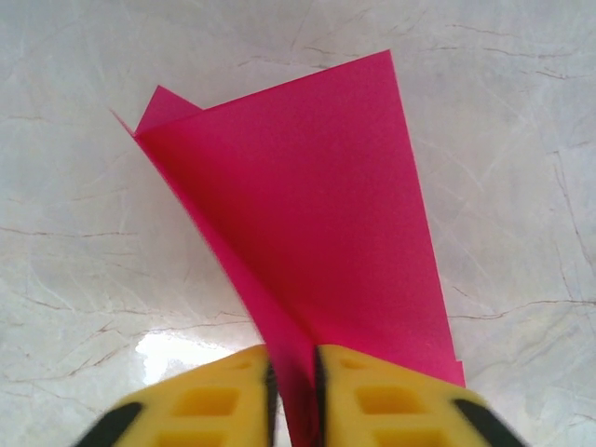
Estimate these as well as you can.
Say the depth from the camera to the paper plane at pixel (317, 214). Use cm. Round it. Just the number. 11
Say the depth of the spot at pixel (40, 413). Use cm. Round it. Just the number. 12
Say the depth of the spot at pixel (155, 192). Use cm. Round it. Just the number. 11
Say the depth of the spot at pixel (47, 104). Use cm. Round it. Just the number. 11
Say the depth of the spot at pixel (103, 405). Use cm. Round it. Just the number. 12
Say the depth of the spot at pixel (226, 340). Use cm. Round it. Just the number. 12
